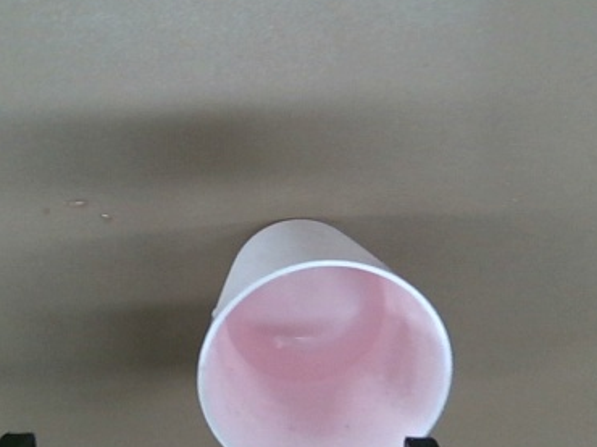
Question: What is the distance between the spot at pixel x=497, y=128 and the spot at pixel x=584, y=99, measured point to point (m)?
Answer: approximately 0.038 m

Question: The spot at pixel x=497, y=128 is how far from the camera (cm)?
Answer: approximately 25.9 cm

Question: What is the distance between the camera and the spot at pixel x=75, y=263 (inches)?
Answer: approximately 9.9 in

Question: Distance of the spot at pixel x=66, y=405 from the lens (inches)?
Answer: approximately 10.5 in

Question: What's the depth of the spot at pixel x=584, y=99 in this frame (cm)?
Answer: approximately 26.1 cm

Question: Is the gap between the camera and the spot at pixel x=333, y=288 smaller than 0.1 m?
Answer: no

